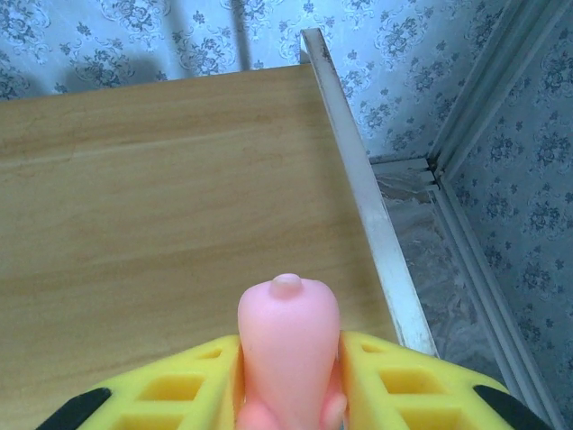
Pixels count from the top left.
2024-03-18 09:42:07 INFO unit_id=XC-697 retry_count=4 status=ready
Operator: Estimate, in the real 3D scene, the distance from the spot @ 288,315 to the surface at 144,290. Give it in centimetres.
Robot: 10.0
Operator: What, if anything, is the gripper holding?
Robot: It is holding a smooth pink toy-like object with a small nub on top.
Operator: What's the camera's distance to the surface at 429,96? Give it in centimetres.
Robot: 51.7
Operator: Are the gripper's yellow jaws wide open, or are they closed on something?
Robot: The jaws are closed on something.
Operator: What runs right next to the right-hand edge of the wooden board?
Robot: A white strip or rail runs next to the board's right edge.
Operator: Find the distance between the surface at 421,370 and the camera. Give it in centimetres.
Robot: 7.0
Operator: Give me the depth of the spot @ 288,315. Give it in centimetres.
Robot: 8.0
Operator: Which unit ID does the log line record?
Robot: XC-697
